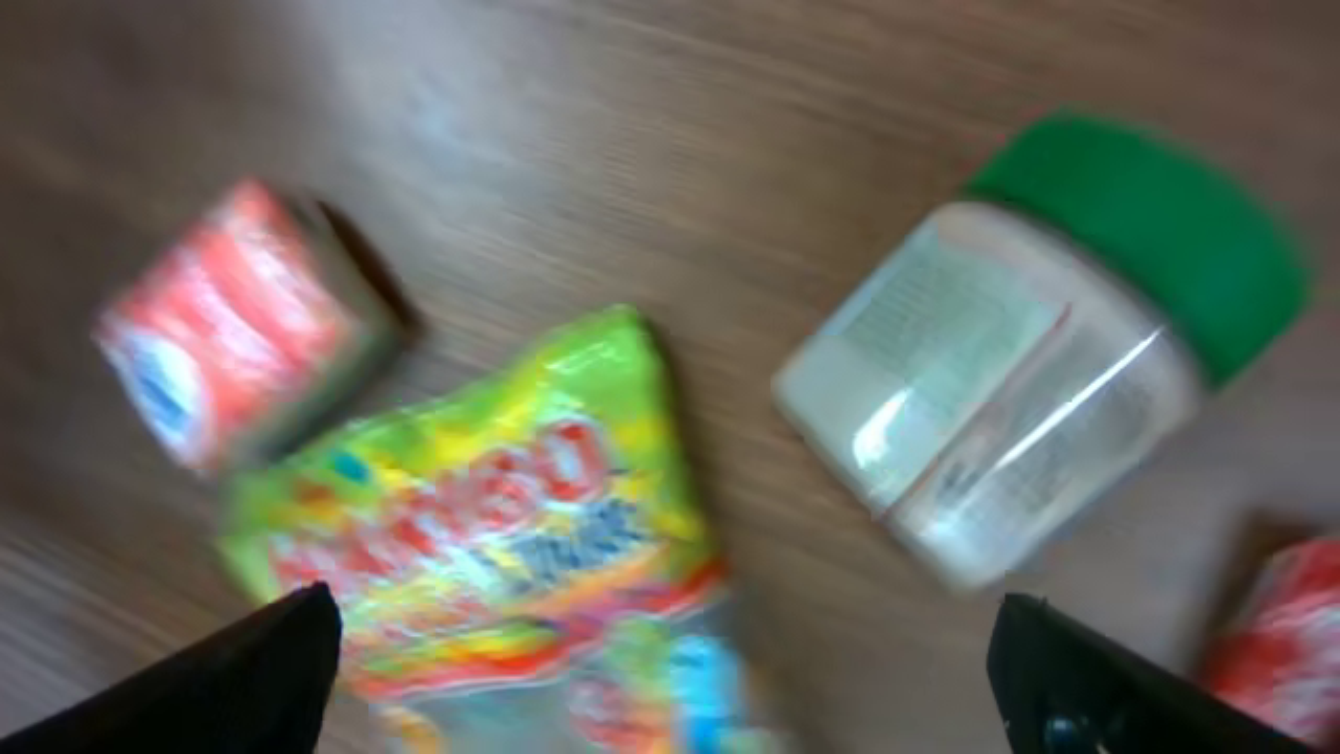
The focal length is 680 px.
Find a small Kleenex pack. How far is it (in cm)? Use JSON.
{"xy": [233, 346], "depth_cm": 19.0}
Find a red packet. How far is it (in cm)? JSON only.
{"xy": [1278, 631], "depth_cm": 17.1}
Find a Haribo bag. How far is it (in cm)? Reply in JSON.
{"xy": [505, 566], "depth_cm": 18.2}
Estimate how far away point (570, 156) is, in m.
0.200
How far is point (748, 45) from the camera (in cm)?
18.9
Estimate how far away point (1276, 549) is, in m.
0.182
